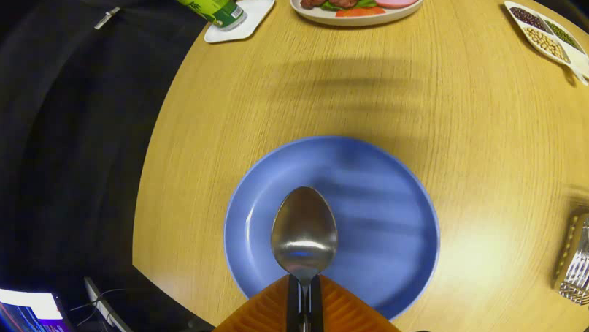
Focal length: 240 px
Depth-wise, which is further back, the spot at (244, 83) or the blue plate at (374, 206)? Format: JSON
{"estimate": "spot at (244, 83)"}

What's the camera-distance offset of the spot at (129, 191) beyond the spoon at (303, 232), in mm? Format: JSON
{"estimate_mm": 550}

Would the spot at (185, 23) be farther from the viewpoint than the spot at (249, 118)? Format: JSON
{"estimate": true}

Determine whether the spot at (441, 165) is positioned at a distance of less than 100 mm from the camera. Format: JSON
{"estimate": false}

Find the distance between the blue plate at (374, 206) and the spot at (129, 191). I need it in mm. Format: JSON
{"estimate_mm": 801}

Judging by depth only, is the spot at (212, 238) nearer to the viewer than the spot at (188, 322)? Format: JSON
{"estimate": true}

how far the spot at (249, 118) from the spoon at (303, 232)
I need it in mm. Format: JSON
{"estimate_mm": 212}

